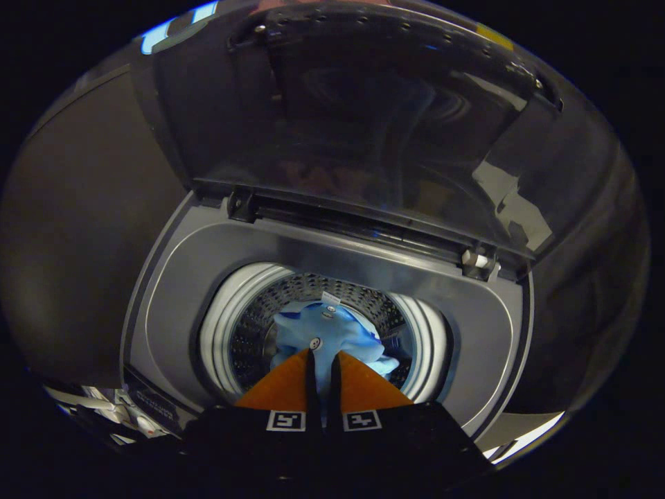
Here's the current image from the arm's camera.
At what distance from the camera does the raised lid located at 361,118 appear?
around 11.6 centimetres
What's the distance from my viewpoint to pixel 284,421?
around 5.7 centimetres
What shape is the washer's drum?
Round.
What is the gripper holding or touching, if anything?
Apparently a light blue cloth.
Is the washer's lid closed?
No, it's open.
